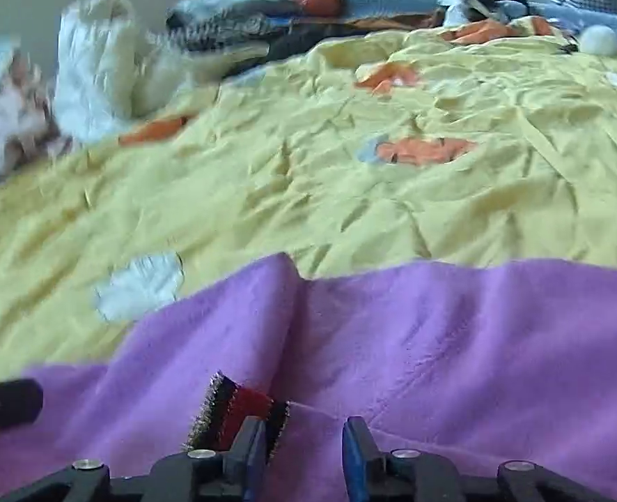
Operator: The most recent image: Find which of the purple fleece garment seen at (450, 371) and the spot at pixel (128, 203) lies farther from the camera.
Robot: The spot at pixel (128, 203).
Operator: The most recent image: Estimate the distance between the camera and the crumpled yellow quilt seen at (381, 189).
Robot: 14.0 inches.
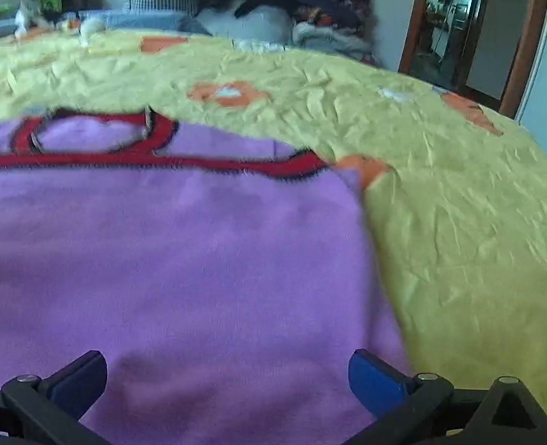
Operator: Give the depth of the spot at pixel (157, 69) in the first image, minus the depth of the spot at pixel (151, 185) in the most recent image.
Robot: 17.1 inches.
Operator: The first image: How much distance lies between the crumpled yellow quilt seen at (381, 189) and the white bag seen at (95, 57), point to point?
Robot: 20.2 inches.
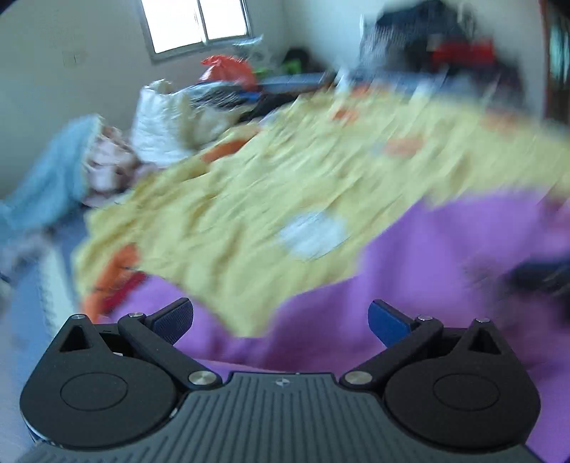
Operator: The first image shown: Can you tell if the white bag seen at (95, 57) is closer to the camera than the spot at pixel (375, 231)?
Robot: No.
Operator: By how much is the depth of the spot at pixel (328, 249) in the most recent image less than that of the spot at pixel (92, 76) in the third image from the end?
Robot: 17.4 inches.
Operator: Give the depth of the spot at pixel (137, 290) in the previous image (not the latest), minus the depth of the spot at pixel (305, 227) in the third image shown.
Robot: -3.0 inches.
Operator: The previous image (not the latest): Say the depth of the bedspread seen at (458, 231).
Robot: 10.8 inches.
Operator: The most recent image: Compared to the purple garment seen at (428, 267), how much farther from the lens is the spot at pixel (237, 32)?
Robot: 69.3 inches.
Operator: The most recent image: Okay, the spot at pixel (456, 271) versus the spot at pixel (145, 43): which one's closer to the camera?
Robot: The spot at pixel (456, 271).
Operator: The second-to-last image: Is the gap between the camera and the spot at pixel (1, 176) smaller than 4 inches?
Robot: No.
